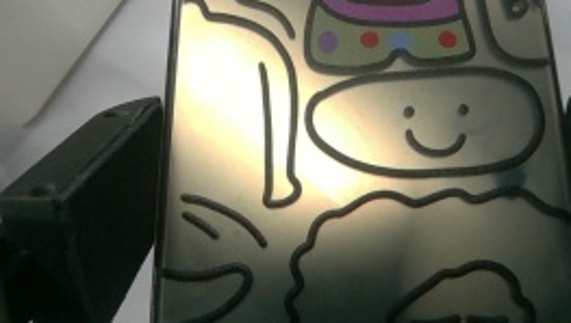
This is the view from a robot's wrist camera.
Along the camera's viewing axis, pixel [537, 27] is 8 centimeters out.
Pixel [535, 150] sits 8 centimeters from the camera.
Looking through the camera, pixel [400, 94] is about 8 centimeters away.
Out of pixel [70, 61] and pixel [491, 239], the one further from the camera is pixel [70, 61].
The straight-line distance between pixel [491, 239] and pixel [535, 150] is 2 centimeters.
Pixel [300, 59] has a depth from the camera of 9 centimeters.
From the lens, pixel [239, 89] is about 9 centimeters away.
